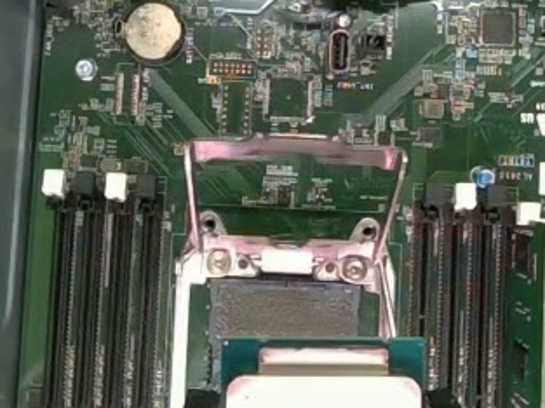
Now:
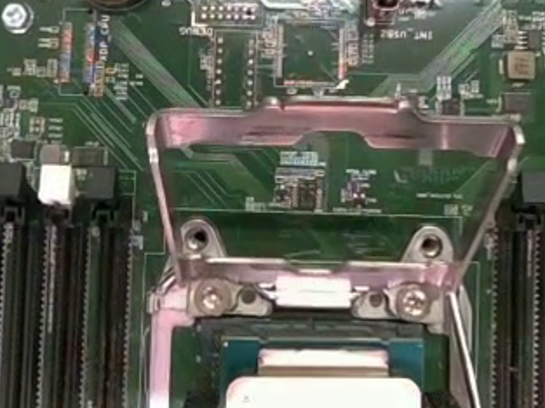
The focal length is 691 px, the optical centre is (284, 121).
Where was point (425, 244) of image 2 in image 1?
[365, 231]
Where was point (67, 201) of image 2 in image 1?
[122, 197]
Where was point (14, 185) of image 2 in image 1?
[88, 187]
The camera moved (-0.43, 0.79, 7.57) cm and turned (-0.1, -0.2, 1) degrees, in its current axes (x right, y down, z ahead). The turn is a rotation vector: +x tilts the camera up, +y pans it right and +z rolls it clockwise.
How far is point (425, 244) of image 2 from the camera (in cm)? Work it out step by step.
Same point in image 1: (365, 231)
Lens distortion: small
Corrected for the turn = (365, 231) rotated by (0.1, 0.2, -1) degrees = (369, 228)
Parallax in x = 369 - 425 = -56 px
Pixels from centre = 369 - 284 = 85 px
Depth = (focal length * move right - pixels from centre * move ahead) / parallax = (691 * (-0.43) - 85 * 7.57) / (-56) = (-297.13 - 643.45) / (-56) = -940.58 / (-56) = 16.8 cm
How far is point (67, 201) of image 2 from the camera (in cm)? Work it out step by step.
Same point in image 1: (122, 197)
Lens distortion: small
Corrected for the turn = (122, 197) rotated by (0.1, 0.2, -1) degrees = (126, 199)
Parallax in x = 126 - 67 = 59 px
Pixels from centre = 126 - 284 = -158 px
Depth = (focal length * move right - pixels from centre * move ahead) / parallax = (691 * (-0.43) - (-158) * 7.57) / 59 = (-297.13 - (-1196.06)) / 59 = 898.93 / 59 = 15.2 cm
